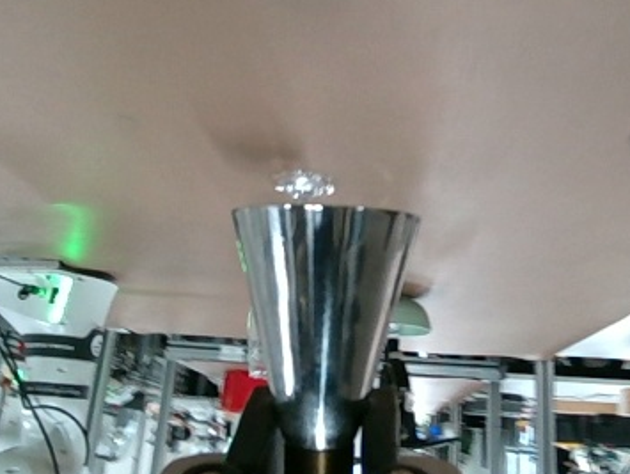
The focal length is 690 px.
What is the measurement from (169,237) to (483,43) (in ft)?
2.019

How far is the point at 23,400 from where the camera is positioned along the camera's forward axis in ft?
3.786

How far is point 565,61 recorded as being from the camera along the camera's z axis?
0.442 m

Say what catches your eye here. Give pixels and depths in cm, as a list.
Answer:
- jigger [323,313]: 13.9 cm

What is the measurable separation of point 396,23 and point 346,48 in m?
0.045

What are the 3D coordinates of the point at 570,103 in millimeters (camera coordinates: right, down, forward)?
(191, -99, 497)

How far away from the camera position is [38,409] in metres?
1.152

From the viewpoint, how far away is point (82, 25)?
0.460 meters

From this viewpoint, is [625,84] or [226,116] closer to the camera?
[625,84]

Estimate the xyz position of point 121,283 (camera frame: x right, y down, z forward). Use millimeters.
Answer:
(-353, 83, 1299)

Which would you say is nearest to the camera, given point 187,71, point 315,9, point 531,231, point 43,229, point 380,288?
point 380,288

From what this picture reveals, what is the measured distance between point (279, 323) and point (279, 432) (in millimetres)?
25

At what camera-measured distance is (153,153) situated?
66.8 centimetres

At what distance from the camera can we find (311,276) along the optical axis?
0.451 feet

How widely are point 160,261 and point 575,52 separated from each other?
2.621 ft

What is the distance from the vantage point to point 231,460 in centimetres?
13.1

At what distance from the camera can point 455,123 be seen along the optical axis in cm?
54.5

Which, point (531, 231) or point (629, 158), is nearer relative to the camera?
point (629, 158)
